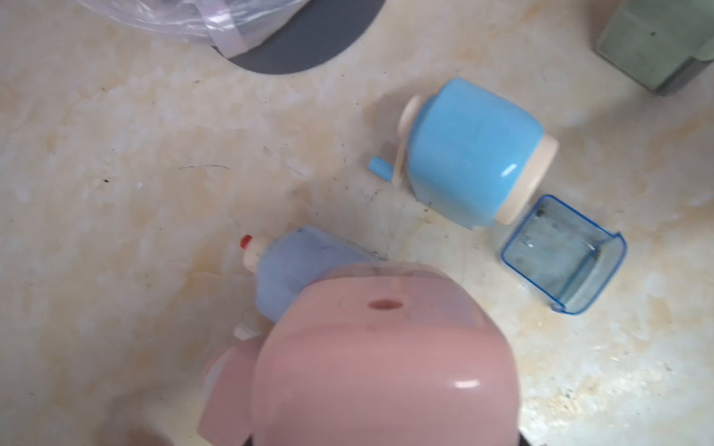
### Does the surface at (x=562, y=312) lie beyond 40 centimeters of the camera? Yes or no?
no

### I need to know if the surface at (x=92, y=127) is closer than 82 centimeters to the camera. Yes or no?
yes

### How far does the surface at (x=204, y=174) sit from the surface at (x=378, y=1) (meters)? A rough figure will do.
Roughly 0.20 meters.

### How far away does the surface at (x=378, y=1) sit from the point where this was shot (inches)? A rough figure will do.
It's 10 inches away.

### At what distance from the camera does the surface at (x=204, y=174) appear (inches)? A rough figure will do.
It's 12 inches away.

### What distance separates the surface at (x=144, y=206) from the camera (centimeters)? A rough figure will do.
30 centimeters, roughly.

